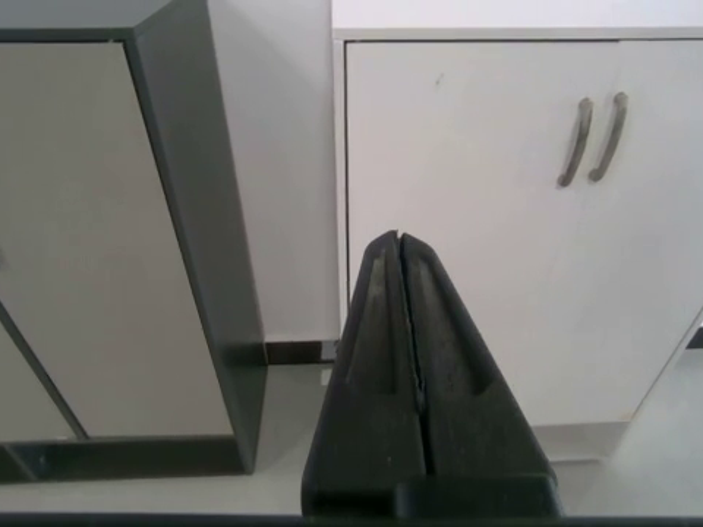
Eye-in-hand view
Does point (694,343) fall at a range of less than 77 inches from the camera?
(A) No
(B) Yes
B
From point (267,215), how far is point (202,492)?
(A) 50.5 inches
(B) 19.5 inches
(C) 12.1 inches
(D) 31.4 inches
B
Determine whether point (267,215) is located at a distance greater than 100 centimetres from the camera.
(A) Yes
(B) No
B
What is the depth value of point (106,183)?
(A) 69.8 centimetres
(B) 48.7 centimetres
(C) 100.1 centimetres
B
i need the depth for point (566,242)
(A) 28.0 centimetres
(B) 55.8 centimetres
B
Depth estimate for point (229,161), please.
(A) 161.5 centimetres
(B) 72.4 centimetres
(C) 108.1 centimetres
B
